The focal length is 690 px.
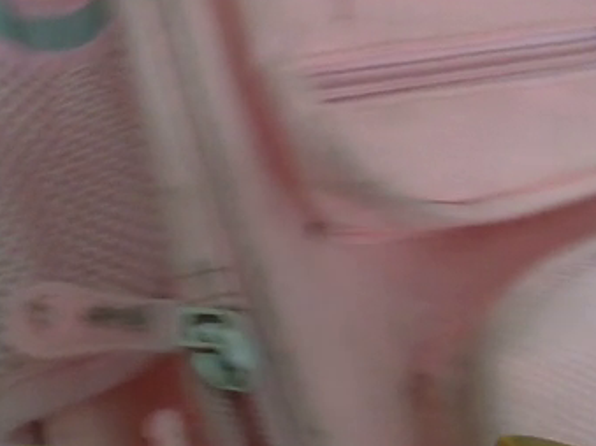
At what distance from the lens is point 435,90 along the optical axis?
15.1cm

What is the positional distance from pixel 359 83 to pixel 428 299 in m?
0.049

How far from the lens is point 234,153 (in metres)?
0.136

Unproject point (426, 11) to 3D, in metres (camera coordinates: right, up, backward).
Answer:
(0.030, 0.049, -0.161)

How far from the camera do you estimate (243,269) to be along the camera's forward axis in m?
0.130

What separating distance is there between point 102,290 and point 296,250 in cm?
3.8

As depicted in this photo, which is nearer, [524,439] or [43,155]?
[524,439]

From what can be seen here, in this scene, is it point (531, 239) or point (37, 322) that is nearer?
point (37, 322)

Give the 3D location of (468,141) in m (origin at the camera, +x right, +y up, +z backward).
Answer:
(0.036, 0.017, -0.148)

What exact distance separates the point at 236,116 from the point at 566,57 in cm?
8.6

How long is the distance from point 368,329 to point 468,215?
0.031 metres

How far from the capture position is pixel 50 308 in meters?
0.122

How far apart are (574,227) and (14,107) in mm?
128

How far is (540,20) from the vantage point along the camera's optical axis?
17.2cm

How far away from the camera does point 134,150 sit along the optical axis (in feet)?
0.456

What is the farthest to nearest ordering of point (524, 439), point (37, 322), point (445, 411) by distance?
point (445, 411)
point (37, 322)
point (524, 439)

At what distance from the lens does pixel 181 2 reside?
13.9 centimetres

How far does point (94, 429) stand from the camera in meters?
0.143

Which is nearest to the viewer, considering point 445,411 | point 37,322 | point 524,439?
point 524,439

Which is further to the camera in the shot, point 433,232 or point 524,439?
point 433,232

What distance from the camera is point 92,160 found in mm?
139

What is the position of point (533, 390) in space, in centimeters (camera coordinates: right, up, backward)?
(4.5, -3.2, -13.3)

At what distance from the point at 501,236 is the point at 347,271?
40 mm
